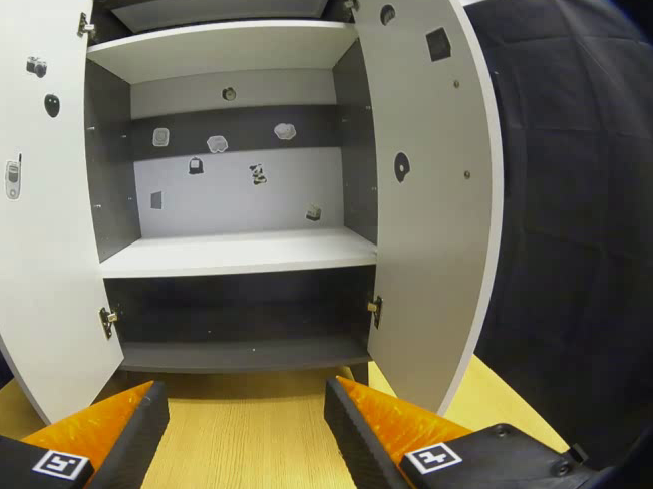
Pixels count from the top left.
<question>Give the pixel coordinates of the shoe cabinet.</question>
<answer>(239,253)</answer>
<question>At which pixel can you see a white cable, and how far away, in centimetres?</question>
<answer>I don't see a white cable.</answer>
